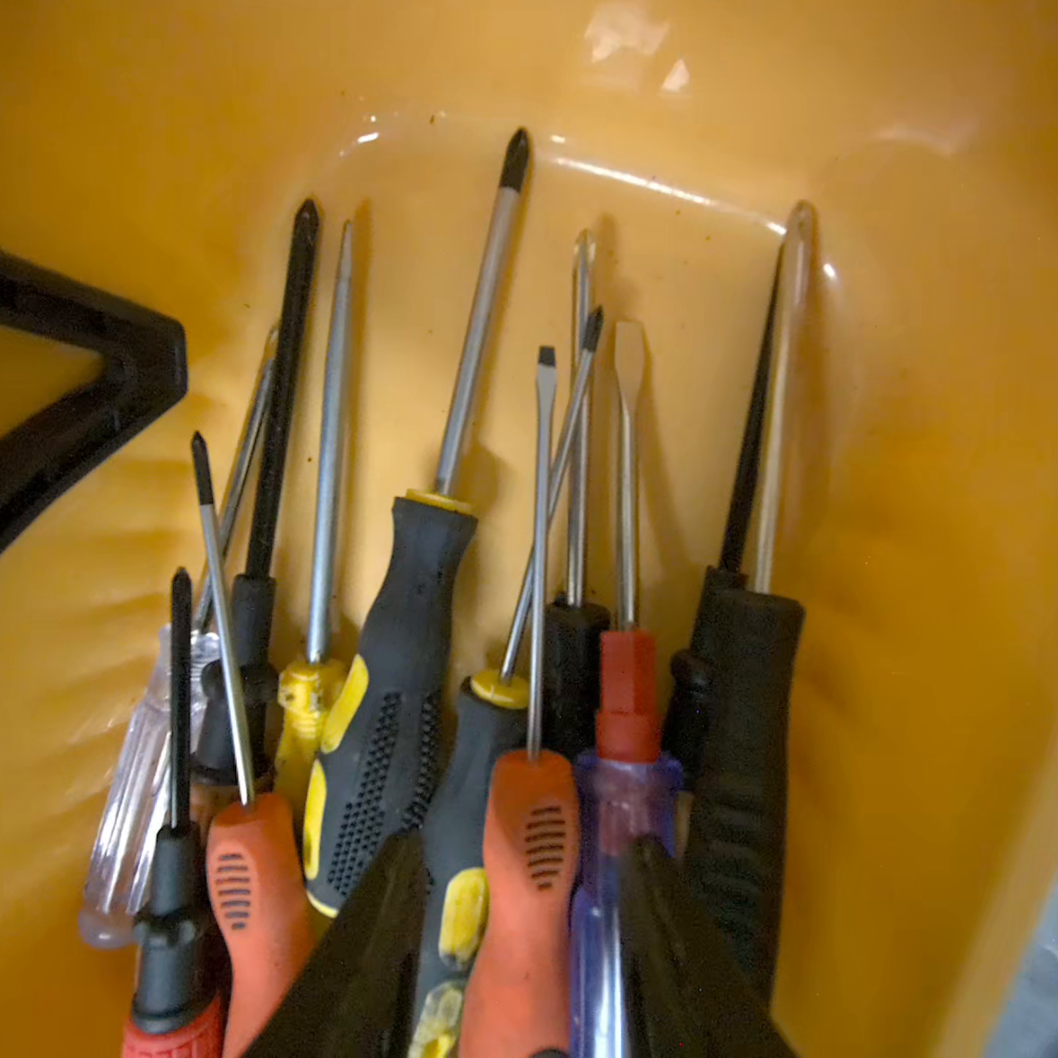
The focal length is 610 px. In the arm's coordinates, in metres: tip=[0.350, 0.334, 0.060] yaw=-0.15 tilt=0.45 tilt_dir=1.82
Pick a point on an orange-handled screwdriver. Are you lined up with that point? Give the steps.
Orange-handled screwdriver: at (518, 988)
Where the gripper would land: (519, 811)
Error right in the picture ~ 0.001 m
Error up in the picture ~ -0.028 m
Picture right, in the arm's axes = (cos(yaw), sin(yaw)) = (cos(-0.15), sin(-0.15)) = (0.989, -0.149)
Picture up, in the arm's axes = (-sin(yaw), cos(yaw)) = (0.149, 0.989)
Move = error right * picture right + error up * picture up = 0.001 * (0.989, -0.149) + (-0.028) * (0.149, 0.989) = (-0.003, -0.028) m
Target = tip + move = (0.350, 0.334) + (-0.003, -0.028) = (0.347, 0.306) m
Length of the move = sqrt((-0.003)**2 + (-0.028)**2) = 0.028 m
Lined up (within 0.02 m)? 0.028 >= 0.02, so no
